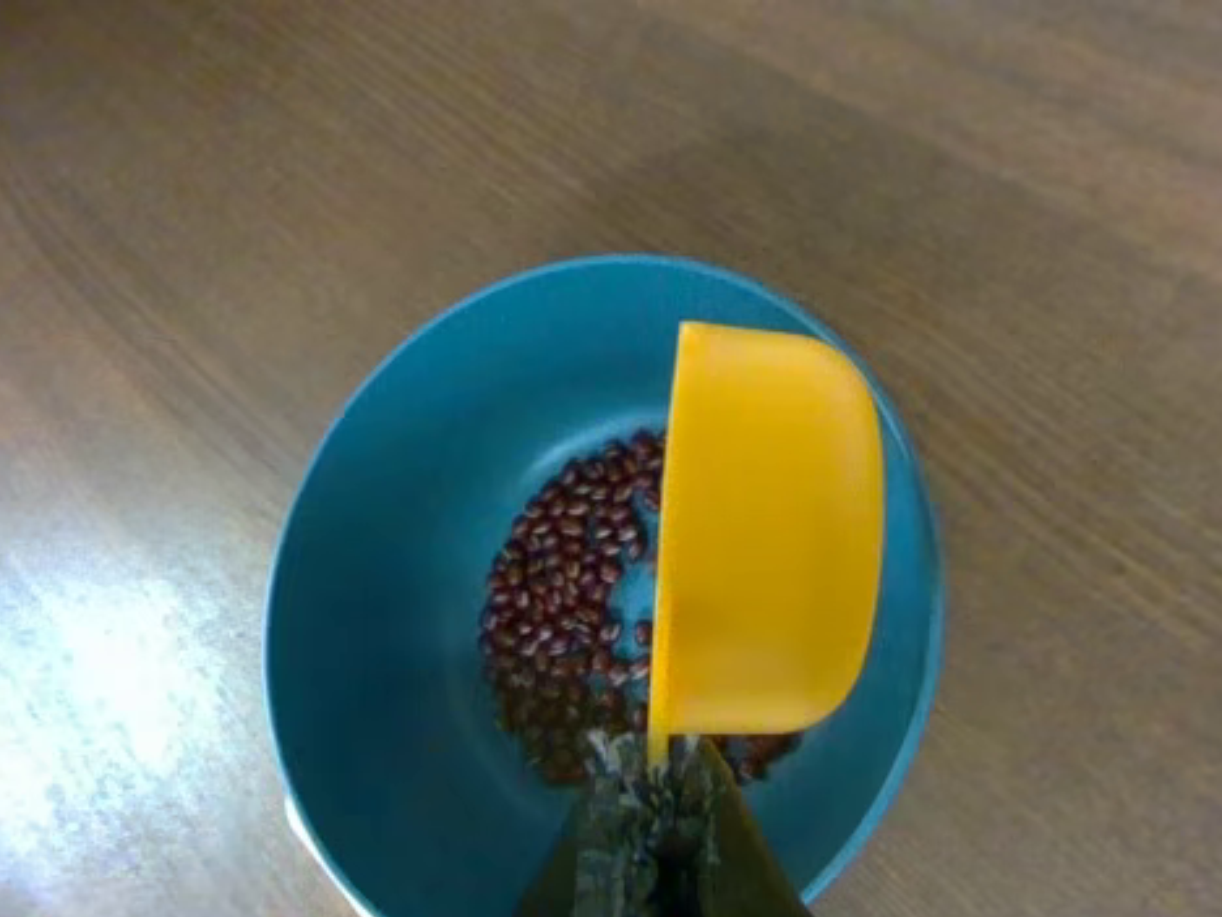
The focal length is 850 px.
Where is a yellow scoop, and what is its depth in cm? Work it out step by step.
Location: (768, 549)
Edge pixels: (758, 734), (783, 335)
Apparent size = √((783 − 758)² + (734 − 335)²) = 400 px
Actual size ≈ 4.8 cm
Distance from the camera = focal length × actual size / apparent size = 850 × 4.8 / 400 = 10.2 cm
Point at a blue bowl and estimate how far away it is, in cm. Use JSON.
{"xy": [531, 377], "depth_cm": 24.9}
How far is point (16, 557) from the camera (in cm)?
39.3
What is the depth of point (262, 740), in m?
0.326
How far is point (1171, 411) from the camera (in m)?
0.264
